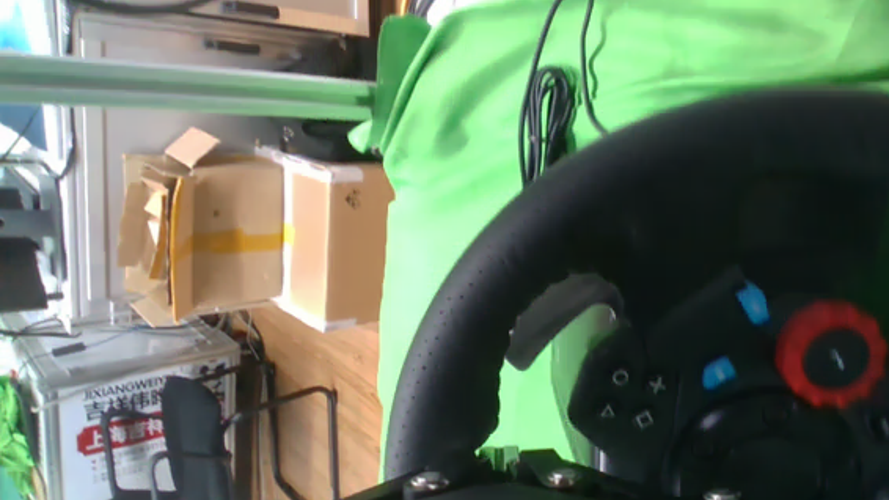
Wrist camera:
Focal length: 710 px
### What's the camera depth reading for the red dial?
24.0 centimeters

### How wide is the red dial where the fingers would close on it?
3.8 centimeters

